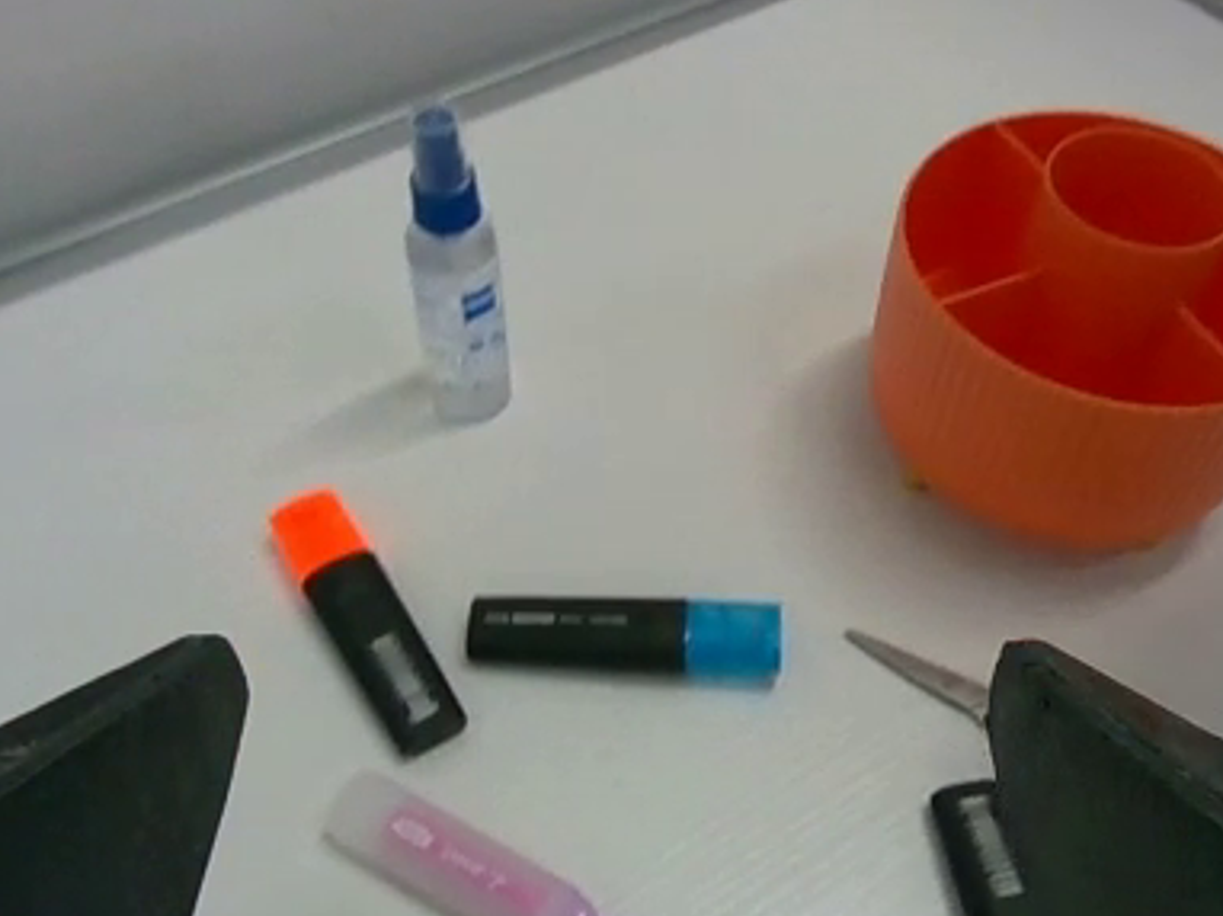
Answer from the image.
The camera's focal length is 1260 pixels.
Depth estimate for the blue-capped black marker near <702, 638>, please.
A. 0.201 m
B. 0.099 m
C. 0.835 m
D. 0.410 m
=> D
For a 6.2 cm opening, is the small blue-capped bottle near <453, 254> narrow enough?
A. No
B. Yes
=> B
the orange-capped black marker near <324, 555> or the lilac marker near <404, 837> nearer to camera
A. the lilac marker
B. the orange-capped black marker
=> A
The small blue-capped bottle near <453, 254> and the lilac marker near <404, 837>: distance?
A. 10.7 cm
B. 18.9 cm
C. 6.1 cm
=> B
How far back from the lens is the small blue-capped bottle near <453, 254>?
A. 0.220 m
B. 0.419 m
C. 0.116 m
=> B
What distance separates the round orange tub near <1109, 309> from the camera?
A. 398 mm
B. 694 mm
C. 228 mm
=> A
